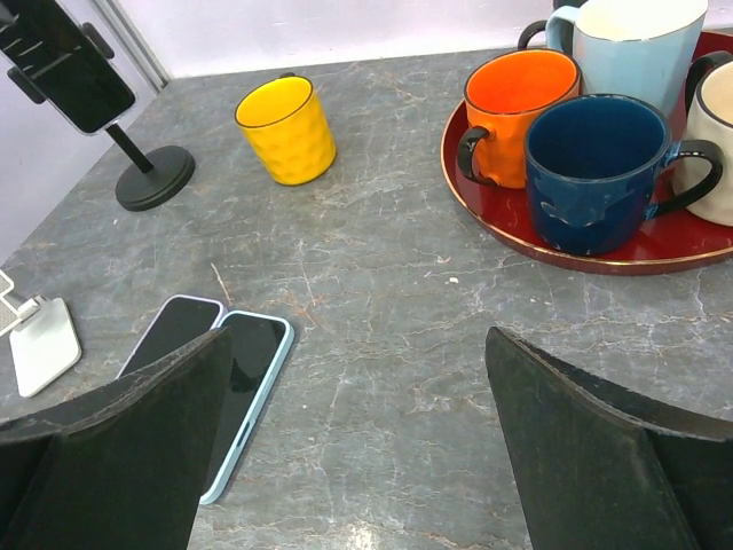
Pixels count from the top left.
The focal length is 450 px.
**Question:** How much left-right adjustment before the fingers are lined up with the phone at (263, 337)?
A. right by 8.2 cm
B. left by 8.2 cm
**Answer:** B

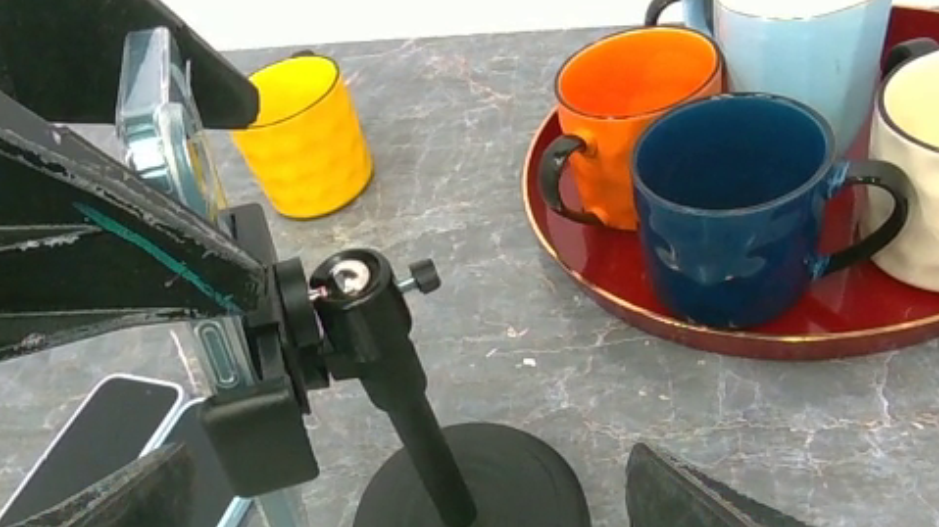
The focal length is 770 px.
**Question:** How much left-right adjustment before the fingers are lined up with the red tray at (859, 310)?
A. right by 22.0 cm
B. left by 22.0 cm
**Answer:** A

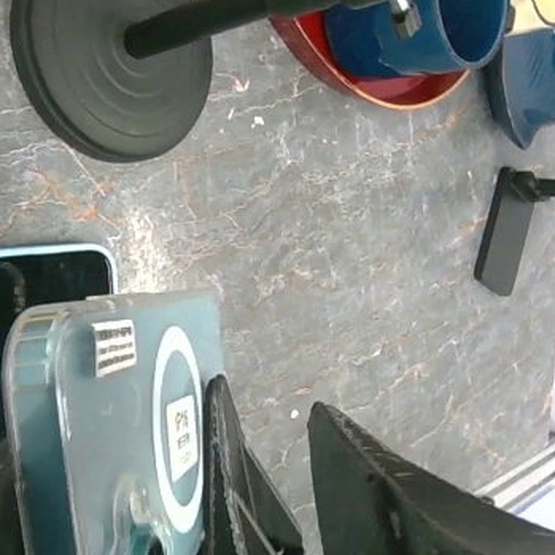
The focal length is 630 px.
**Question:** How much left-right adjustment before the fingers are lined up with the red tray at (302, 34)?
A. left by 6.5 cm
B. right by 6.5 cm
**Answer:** B

